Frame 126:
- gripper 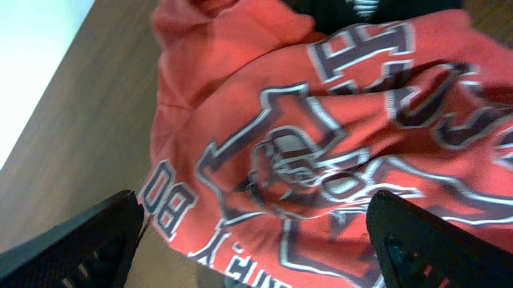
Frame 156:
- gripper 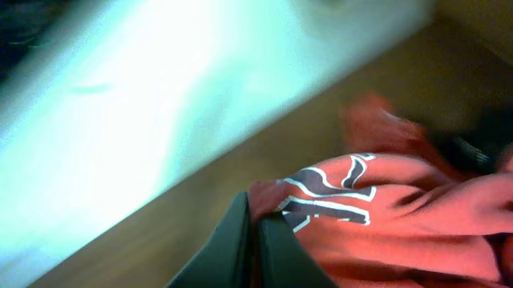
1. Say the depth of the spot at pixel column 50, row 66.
14.3 in
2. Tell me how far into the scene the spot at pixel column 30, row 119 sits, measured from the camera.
16.2 in
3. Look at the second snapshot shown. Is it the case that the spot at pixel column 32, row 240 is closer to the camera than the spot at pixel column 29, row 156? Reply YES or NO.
NO
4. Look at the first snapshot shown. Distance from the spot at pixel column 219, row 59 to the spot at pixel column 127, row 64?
7.8 in
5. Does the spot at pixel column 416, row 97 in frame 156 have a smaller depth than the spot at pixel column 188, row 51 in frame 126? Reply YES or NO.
NO
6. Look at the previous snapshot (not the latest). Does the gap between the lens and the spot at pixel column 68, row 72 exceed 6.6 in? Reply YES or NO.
YES
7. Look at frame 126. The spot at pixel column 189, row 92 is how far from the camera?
7.7 in
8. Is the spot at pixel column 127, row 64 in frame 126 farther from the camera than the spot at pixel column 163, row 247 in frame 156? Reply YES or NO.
NO
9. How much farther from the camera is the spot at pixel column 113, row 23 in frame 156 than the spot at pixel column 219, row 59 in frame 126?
6.2 in
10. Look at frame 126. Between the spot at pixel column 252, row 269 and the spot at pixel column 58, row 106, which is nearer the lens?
The spot at pixel column 252, row 269
